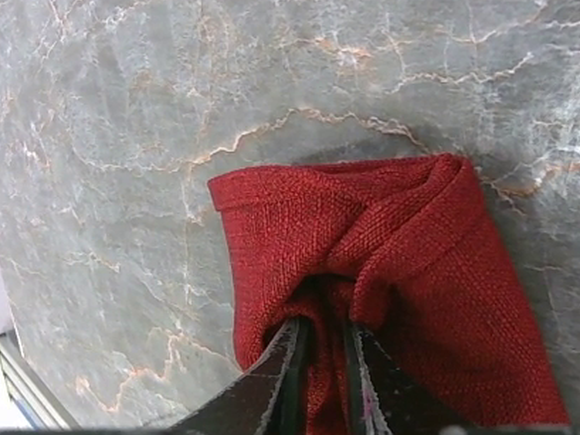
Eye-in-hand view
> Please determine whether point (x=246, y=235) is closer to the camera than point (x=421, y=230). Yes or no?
no
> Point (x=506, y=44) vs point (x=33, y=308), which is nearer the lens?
point (x=506, y=44)
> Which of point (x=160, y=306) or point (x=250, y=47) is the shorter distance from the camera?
point (x=250, y=47)
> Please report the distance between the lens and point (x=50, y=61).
approx. 28.5 cm
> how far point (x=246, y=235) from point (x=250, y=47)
approx. 6.0 cm
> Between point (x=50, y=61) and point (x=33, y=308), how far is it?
approx. 23.0 cm
